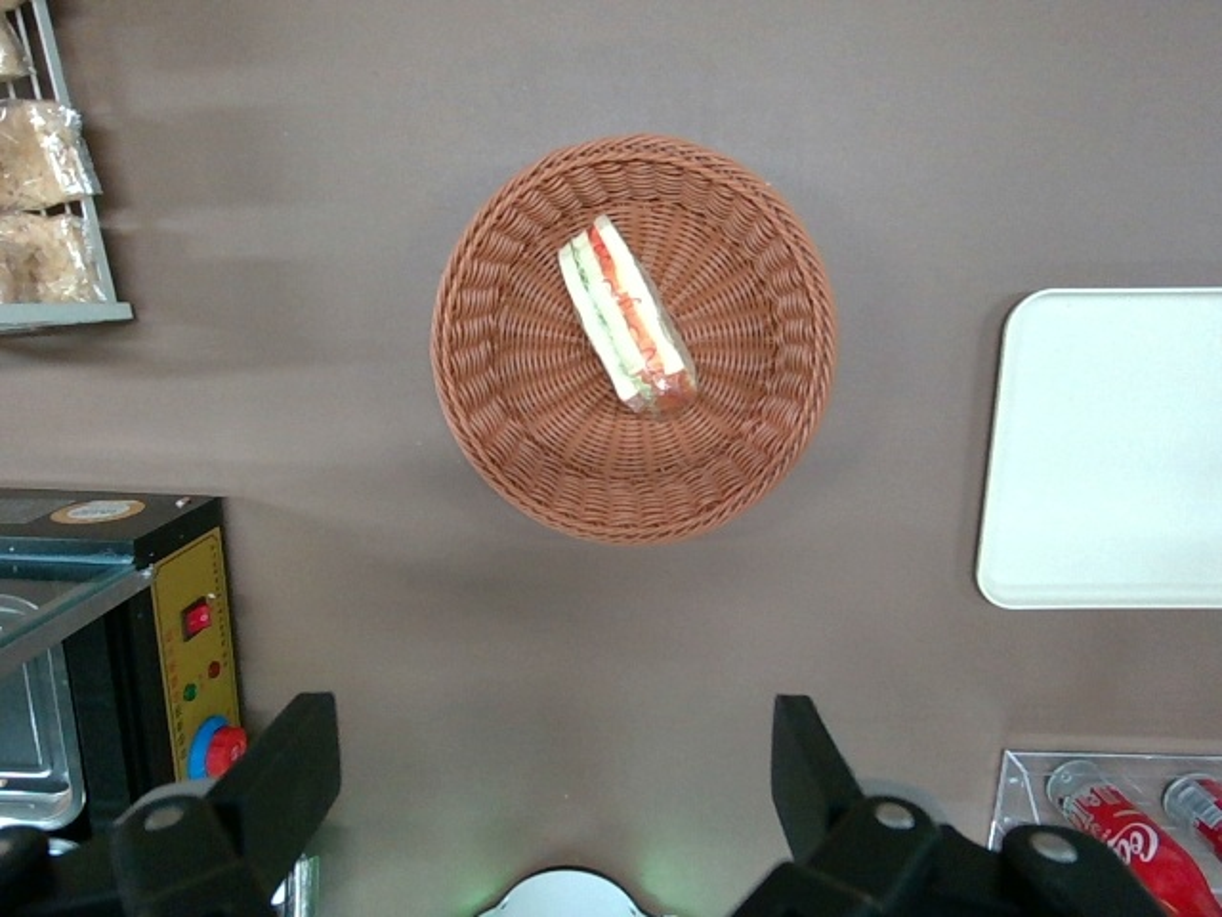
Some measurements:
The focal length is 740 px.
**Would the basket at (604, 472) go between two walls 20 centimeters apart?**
No

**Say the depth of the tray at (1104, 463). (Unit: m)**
The depth is 0.605 meters.

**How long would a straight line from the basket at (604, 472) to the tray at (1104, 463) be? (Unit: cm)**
My estimate is 41.1 centimeters.

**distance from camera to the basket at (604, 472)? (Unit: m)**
It's roughly 0.604 meters from the lens.

